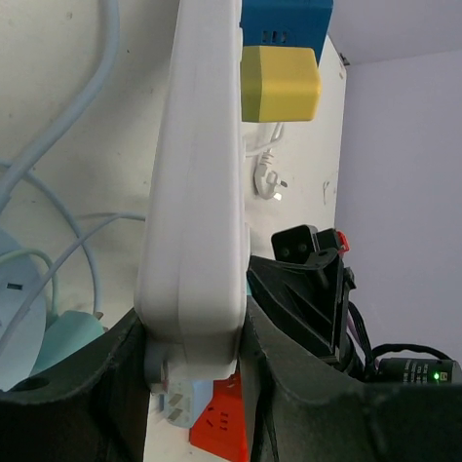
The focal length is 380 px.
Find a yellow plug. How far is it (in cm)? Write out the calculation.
Position in the image: (282, 87)
Edges: (280, 47), (280, 121)
Size in the image = 121 - 47 = 74 px
Physical size ≈ 4.2 cm
Distance = focal length · physical size / size in the image = 380 · 4.2 / 74 = 21.6 cm
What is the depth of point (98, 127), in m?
0.237
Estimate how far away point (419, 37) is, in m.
0.705
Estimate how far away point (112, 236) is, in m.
0.255
